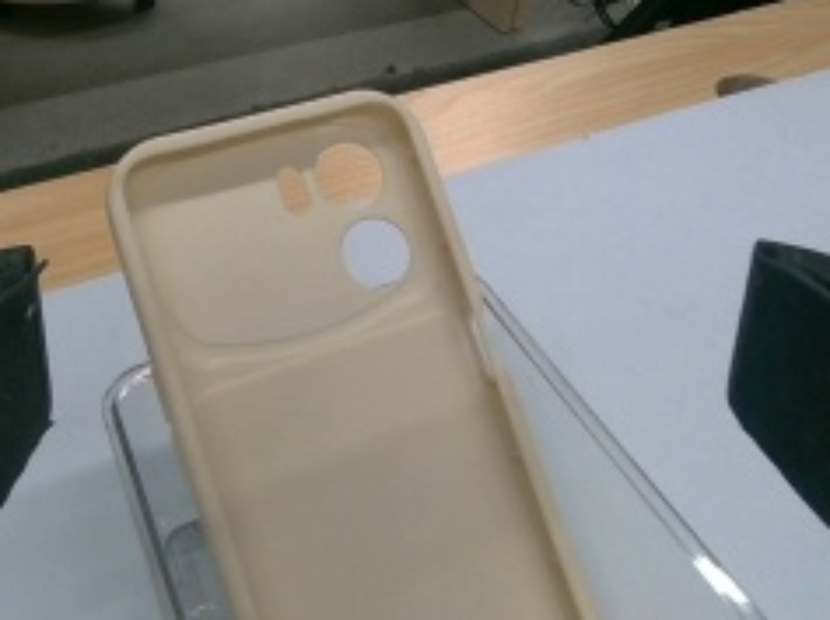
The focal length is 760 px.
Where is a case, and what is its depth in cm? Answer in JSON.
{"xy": [351, 404], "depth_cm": 18.3}
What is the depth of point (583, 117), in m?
0.42
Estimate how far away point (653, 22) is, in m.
1.43
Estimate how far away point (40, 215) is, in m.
0.36
